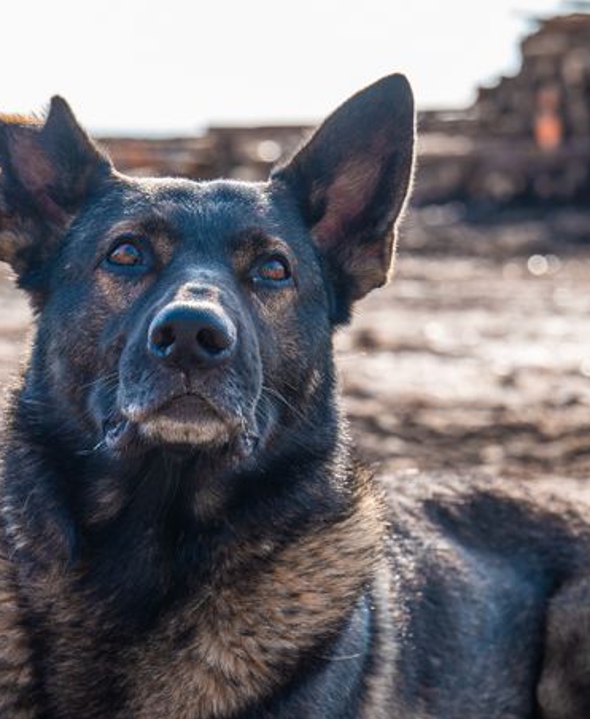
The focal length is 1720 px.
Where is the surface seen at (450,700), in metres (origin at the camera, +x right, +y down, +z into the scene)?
(0.41, 0.90, 4.52)

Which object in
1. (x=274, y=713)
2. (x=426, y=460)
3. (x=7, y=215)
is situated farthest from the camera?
(x=426, y=460)

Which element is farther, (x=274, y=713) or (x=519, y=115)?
(x=519, y=115)

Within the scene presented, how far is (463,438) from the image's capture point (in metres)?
9.73

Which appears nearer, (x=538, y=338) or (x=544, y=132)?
(x=538, y=338)

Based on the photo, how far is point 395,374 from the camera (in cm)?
1161

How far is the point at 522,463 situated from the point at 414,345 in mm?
3637

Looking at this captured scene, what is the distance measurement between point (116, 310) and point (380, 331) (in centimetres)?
938

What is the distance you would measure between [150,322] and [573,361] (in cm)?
868

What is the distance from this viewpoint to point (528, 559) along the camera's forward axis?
4.90m

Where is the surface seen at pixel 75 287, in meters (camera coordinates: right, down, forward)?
(-0.54, -0.18, 4.25)

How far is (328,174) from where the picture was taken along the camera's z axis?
4556mm

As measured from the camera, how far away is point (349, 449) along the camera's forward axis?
4369 mm

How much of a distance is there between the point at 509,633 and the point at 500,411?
5793 millimetres

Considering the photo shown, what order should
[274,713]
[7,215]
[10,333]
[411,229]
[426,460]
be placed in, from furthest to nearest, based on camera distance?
[411,229], [10,333], [426,460], [7,215], [274,713]

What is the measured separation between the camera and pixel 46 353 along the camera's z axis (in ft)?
13.7

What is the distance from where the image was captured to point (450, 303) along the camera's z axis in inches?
597

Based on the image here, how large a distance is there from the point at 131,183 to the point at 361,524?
1.06m

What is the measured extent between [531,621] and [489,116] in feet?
73.7

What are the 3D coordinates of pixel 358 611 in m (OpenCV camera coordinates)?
(0.15, 0.61, 4.14)

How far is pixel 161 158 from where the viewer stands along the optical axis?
2614 cm

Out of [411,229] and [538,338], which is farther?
[411,229]

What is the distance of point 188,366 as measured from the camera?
3745mm
